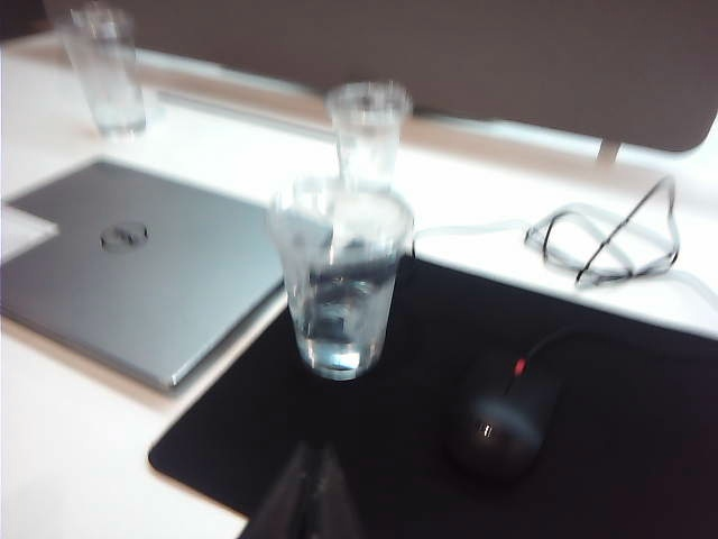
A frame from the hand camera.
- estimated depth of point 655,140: 64.5 centimetres.
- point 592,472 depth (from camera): 31.1 centimetres.
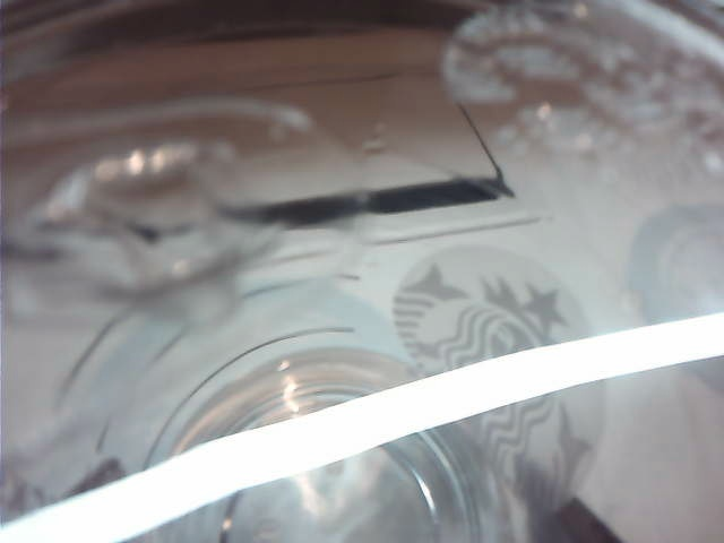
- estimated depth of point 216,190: 21.4 centimetres.
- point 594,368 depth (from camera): 17.3 centimetres.
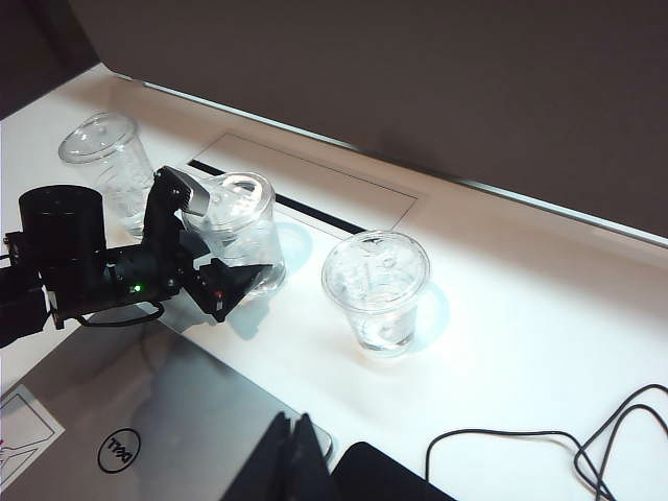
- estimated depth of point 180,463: 41.8 centimetres.
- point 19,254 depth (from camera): 37.6 centimetres.
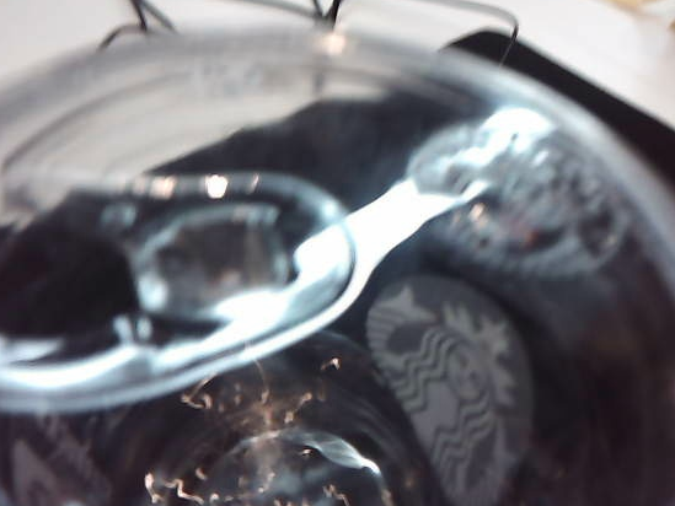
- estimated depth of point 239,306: 20.1 centimetres.
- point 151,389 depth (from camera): 17.6 centimetres.
